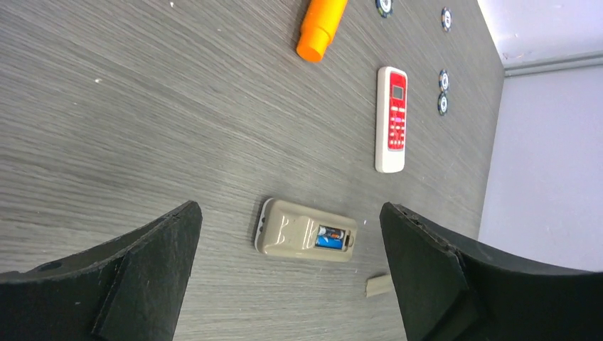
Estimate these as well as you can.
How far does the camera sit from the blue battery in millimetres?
303 millimetres
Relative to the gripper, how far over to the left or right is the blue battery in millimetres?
27 millimetres to the right
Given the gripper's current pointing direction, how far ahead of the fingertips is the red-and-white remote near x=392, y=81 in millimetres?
250 millimetres
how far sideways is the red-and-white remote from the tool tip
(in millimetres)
118 millimetres to the right
